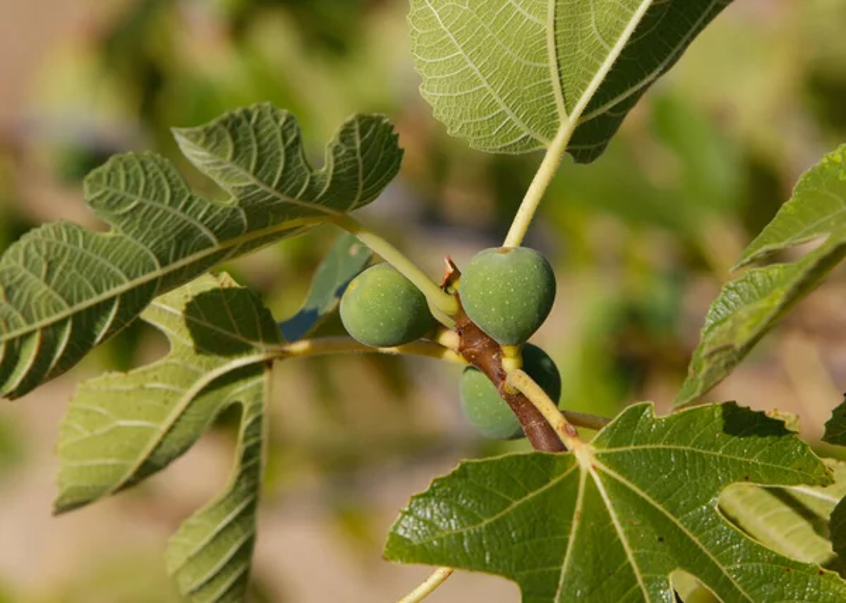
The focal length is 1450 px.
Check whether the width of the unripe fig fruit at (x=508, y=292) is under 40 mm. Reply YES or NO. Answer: YES
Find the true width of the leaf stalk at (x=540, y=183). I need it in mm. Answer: 5 mm
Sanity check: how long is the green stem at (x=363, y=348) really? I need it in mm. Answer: 59 mm
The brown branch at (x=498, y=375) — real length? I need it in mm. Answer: 45 mm
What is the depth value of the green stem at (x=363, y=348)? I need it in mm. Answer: 424 mm
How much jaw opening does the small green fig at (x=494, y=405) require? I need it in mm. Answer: 29 mm
